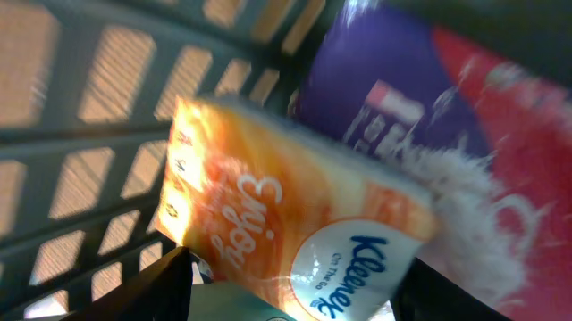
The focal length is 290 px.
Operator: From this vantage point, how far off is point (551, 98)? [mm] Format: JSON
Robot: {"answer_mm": 75}
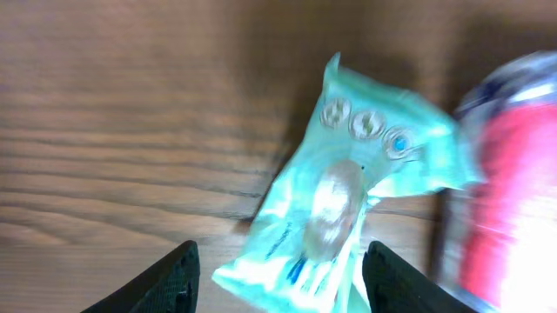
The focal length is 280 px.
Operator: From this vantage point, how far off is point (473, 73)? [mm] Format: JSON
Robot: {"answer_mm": 140}
